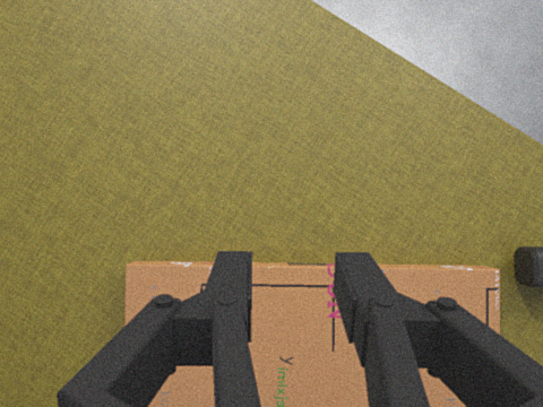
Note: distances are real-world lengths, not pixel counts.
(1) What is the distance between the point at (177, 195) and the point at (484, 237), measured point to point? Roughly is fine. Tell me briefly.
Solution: About 0.21 m, straight-line.
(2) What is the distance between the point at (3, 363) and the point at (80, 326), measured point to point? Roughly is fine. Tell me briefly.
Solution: About 0.06 m, straight-line.
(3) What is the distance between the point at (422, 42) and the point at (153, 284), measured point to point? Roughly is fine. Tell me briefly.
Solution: About 1.01 m, straight-line.
